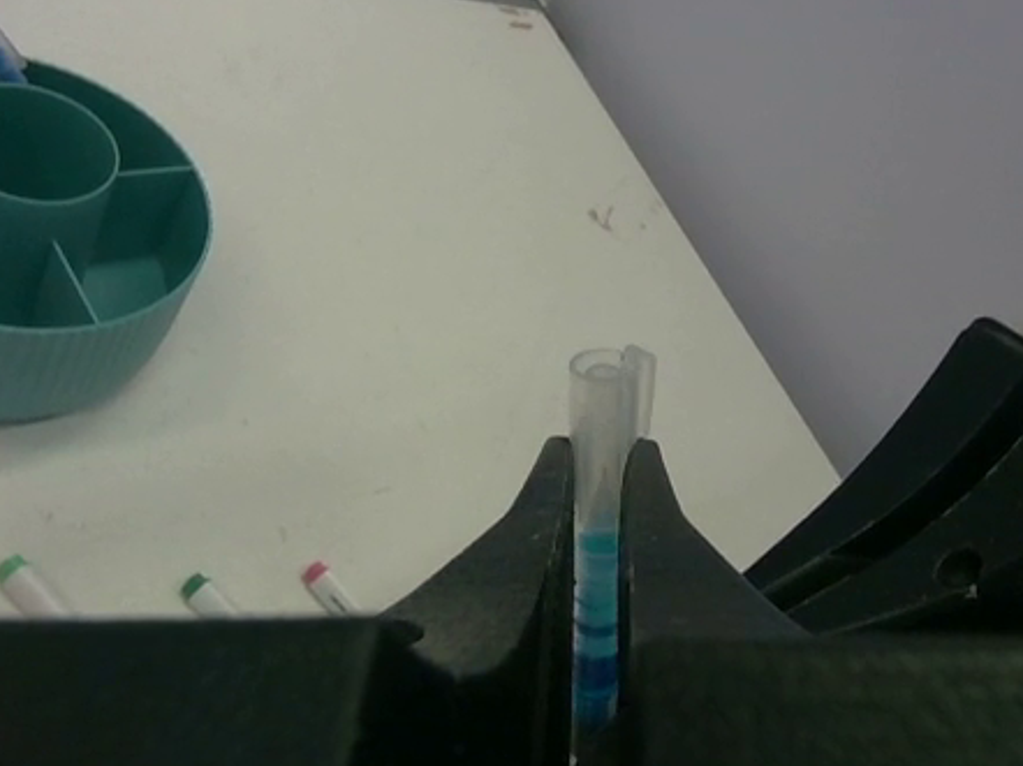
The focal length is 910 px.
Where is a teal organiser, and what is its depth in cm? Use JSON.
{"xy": [49, 207], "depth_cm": 34.5}
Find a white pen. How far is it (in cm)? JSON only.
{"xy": [318, 577], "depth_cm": 44.8}
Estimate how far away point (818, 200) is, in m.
0.80
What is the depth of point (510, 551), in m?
0.10
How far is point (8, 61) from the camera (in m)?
0.38
